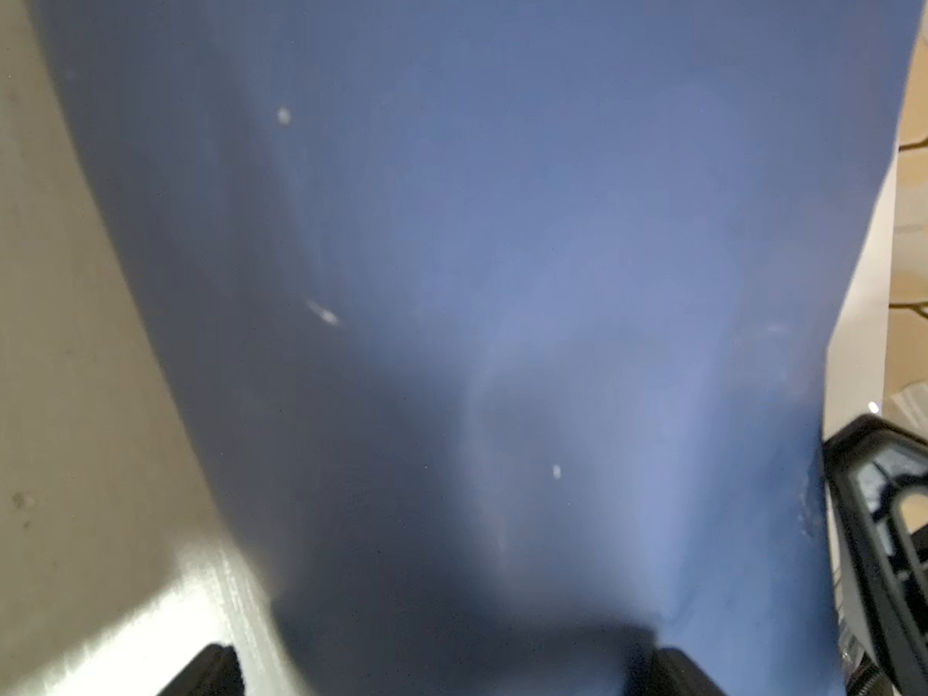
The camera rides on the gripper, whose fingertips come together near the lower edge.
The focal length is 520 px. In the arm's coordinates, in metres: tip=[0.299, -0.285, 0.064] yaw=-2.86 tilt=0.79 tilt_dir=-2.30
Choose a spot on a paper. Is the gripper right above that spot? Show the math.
Paper: at (506, 240)
Spot straight below the gripper: (318, 583)
Error right in the picture ≈ -0.021 m (as if seen from straight overhead; perspective puts the point's pixel right of the landing spot)
Error up in the picture ≈ 0.068 m
Picture right, in the arm's axes = (cos(yaw), sin(yaw)) = (cos(-2.86), sin(-2.86)) = (-0.961, -0.278)
Picture up, in the arm's axes = (-sin(yaw), cos(yaw)) = (0.278, -0.961)
Move = error right × picture right + error up × picture up = -0.021 × (-0.961, -0.278) + 0.068 × (0.278, -0.961) = (0.039, -0.060) m
New position = tip + move = (0.299, -0.285) + (0.039, -0.060) = (0.338, -0.345) m
Distance to move = √(0.039² + (-0.060)²) = 0.072 m
Lined up (within 0.02 m)? 0.072 ≥ 0.02, so no
